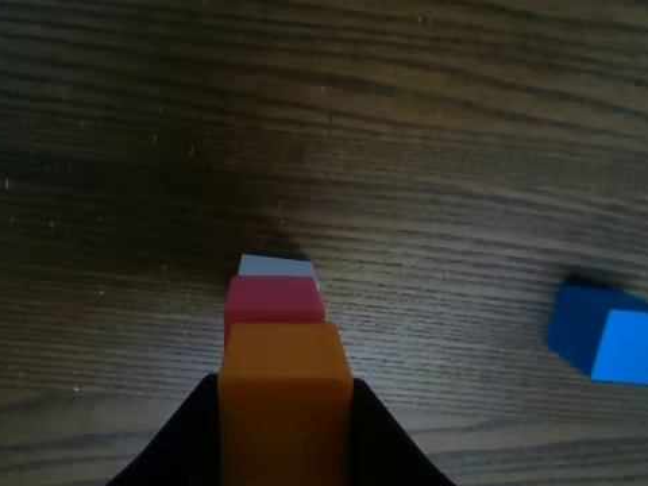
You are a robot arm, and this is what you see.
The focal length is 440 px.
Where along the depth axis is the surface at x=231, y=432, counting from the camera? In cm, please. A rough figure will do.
Roughly 8 cm.
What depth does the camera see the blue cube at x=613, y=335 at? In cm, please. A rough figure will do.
About 15 cm.
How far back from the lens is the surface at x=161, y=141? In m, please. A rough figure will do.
0.15 m or so.
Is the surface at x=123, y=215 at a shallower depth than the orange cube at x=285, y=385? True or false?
false
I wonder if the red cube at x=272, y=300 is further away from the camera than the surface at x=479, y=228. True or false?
false
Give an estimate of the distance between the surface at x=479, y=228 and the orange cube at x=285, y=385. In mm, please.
About 114 mm apart.
